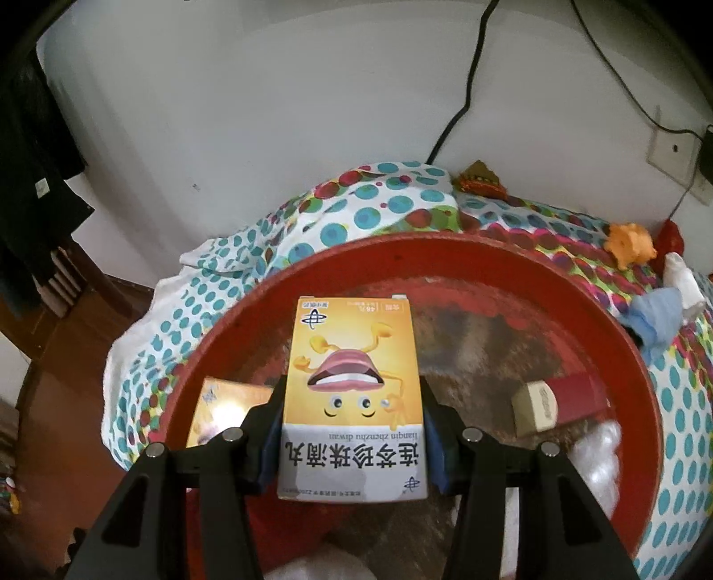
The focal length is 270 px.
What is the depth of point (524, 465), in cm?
6.1
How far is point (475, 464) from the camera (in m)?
0.061
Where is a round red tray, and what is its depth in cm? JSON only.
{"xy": [526, 258], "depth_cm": 16.9}
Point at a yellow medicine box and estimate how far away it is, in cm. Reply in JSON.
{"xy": [351, 393], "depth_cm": 9.4}
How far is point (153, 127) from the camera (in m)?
0.338
